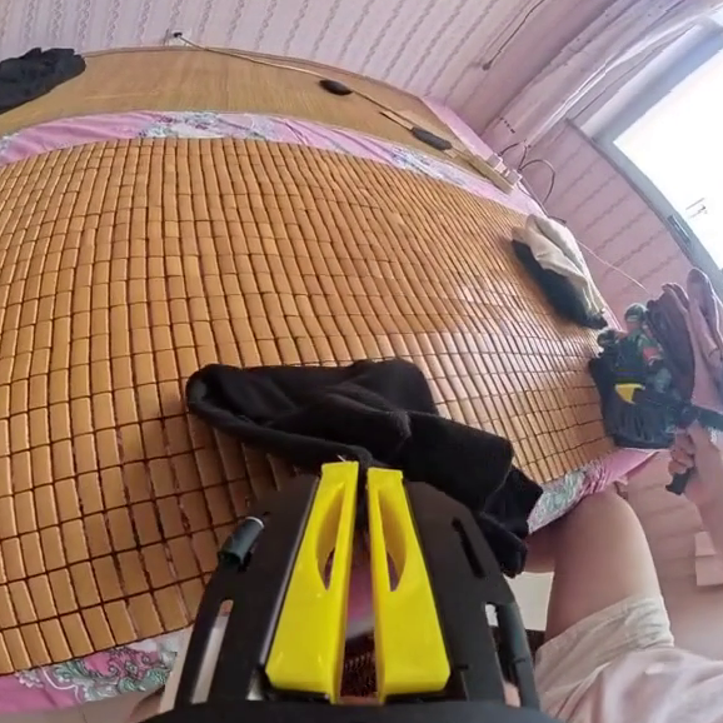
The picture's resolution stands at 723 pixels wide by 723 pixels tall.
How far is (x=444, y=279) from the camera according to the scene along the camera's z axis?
74.9 cm

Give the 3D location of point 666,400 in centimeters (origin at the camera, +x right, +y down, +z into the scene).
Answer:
(74.6, 4.2, 68.0)

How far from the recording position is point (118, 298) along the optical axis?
0.411 metres

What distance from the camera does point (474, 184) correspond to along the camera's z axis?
1.232 m

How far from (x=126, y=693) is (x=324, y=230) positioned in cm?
75.4

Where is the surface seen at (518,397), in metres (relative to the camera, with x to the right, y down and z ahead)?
(0.306, 0.058, 0.654)

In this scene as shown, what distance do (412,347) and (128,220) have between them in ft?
1.662

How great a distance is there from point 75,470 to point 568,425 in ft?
2.829

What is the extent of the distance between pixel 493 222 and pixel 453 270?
45.5cm

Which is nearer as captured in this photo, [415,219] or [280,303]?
[280,303]

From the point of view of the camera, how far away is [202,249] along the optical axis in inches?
20.24

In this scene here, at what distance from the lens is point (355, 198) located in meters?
0.780

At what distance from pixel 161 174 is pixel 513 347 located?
2.575ft

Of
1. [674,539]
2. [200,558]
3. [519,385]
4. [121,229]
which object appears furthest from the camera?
[674,539]

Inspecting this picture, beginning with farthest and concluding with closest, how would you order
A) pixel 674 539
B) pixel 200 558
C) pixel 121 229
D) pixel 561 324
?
pixel 674 539, pixel 561 324, pixel 121 229, pixel 200 558

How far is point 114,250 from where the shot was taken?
17.65 inches

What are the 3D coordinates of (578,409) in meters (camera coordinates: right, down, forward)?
(0.519, 0.089, 0.752)

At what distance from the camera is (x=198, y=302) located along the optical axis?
45.9cm

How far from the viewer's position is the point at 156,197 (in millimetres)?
541

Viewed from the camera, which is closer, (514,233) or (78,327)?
(78,327)

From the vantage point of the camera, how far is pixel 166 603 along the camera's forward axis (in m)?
0.253

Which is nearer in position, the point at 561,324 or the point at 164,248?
the point at 164,248

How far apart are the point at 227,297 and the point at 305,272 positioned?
0.471ft
